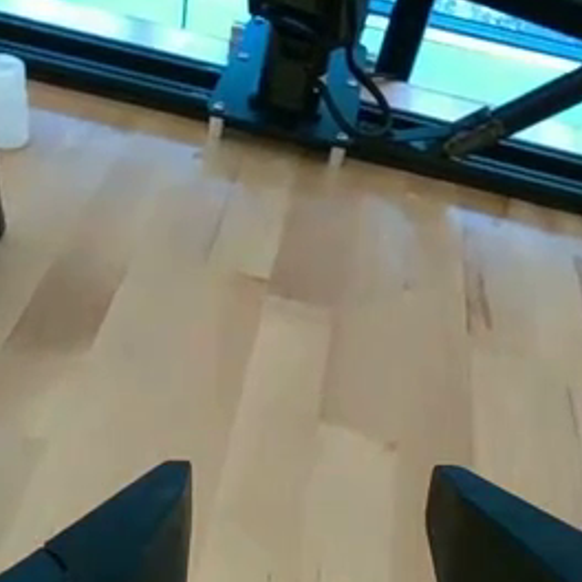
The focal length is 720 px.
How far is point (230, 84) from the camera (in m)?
0.624
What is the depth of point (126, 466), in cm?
37.4
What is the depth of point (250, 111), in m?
0.604
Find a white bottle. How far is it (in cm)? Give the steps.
Position in the image: (5, 69)
Endpoints: (3, 53), (13, 149)
Size in pixels = sqrt((13 - 3)^2 + (149 - 53)^2) = 97 px
Physical size ≈ 6.8 cm
Distance from the camera = focal length * physical size / size in pixels = 720 * 6.8 / 97 = 50.5 cm
